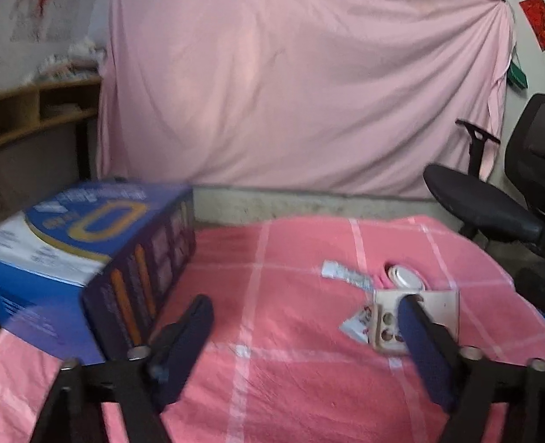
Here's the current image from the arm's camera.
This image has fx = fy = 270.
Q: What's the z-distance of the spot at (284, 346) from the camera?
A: 164 mm
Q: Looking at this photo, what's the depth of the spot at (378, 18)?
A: 808 mm
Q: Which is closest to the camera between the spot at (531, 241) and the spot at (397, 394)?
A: the spot at (397, 394)
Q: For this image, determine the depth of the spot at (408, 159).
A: 1051 mm
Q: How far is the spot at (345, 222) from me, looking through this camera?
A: 320 mm
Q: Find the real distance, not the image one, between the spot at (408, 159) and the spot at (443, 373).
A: 1181 mm
